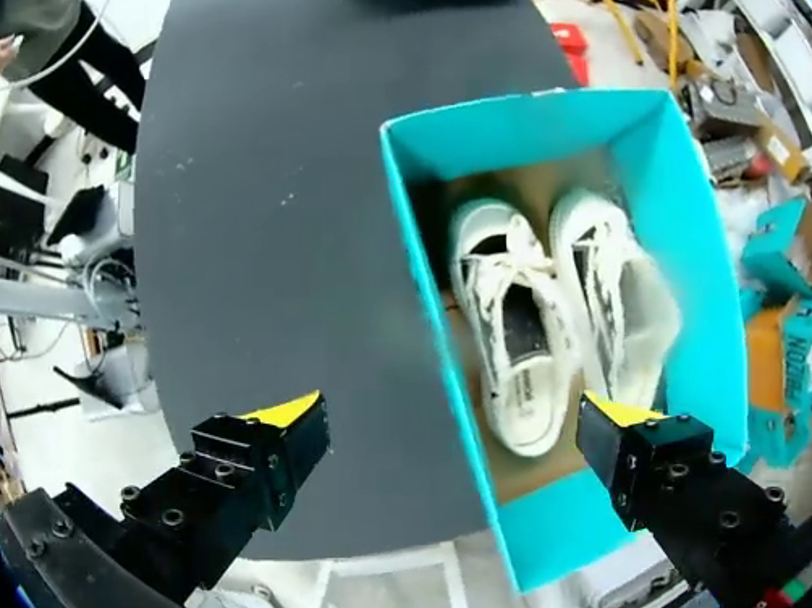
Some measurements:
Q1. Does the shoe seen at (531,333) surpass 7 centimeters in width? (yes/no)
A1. Yes

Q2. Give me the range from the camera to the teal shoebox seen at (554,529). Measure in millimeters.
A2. About 276 millimeters.

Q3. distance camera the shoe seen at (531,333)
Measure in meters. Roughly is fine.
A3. The camera is 0.30 meters from the shoe seen at (531,333).

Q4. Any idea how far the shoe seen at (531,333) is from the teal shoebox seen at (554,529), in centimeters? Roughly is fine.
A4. They're about 22 centimeters apart.

